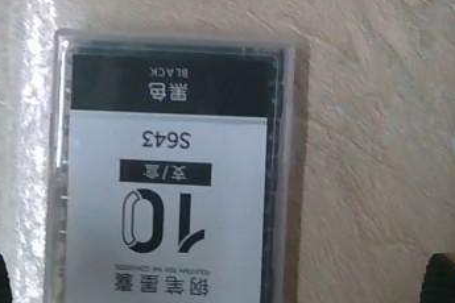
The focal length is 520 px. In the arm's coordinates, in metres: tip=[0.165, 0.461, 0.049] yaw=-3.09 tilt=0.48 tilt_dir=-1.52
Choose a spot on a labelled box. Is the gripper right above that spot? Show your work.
Labelled box: at (169, 225)
Where the gripper would land: (216, 237)
Offset right in the picture ≈ -0.011 m
Offset up in the picture ≈ 0.003 m
Picture right, in the arm's axes = (cos(yaw), sin(yaw)) = (cos(-3.09), sin(-3.09)) = (-0.999, -0.052)
Picture up, in the arm's axes = (-sin(yaw), cos(yaw)) = (0.052, -0.999)
Move = offset right × picture right + offset up × picture up = -0.011 × (-0.999, -0.052) + 0.003 × (0.052, -0.999) = (0.011, -0.002) m
Goal = tip + move = (0.165, 0.461) + (0.011, -0.002) = (0.176, 0.459) m
Length of the move = √(0.011² + (-0.002)²) = 0.011 m
Lined up (within 0.02 m)? 0.011 < 0.02, so yes
